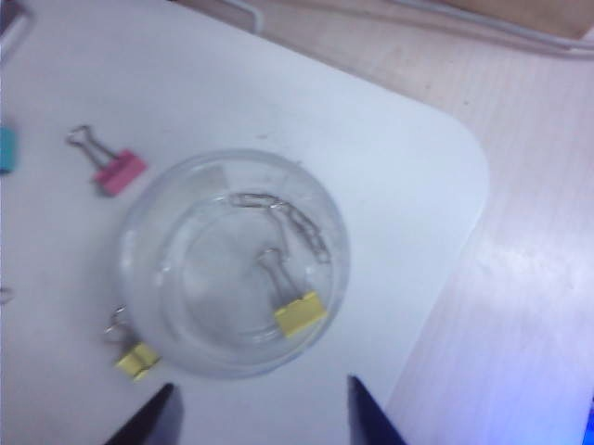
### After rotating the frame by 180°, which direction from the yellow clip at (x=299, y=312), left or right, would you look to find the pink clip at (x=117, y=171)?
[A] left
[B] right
B

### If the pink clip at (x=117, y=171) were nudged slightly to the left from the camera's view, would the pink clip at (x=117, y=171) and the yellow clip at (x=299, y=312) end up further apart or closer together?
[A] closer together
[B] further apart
B

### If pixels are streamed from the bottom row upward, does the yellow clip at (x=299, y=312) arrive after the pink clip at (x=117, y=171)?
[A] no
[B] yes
A

